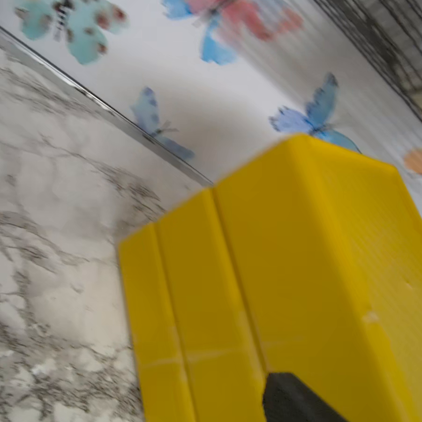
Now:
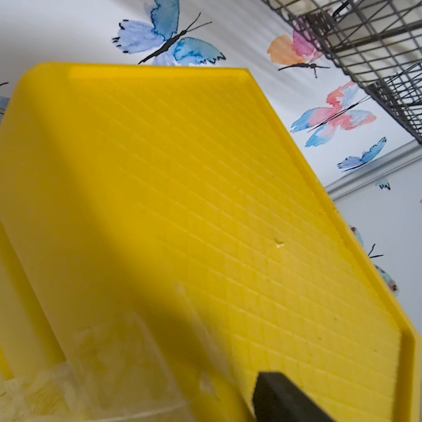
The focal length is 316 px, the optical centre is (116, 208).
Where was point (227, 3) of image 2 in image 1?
[376, 112]
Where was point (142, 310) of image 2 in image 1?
[338, 269]
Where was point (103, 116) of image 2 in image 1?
[320, 168]
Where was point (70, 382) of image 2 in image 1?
[250, 319]
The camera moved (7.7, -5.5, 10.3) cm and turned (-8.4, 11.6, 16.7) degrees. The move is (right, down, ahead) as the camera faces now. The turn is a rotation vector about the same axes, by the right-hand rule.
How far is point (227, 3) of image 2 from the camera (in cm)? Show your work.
Same point in image 1: (376, 112)
Lens distortion: small, but non-square pixels can throw off triangulation
Depth ≈ 33.1 cm
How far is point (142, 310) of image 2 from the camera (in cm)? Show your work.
Same point in image 1: (338, 269)
Lens distortion: small, but non-square pixels can throw off triangulation
Depth ≈ 9.2 cm
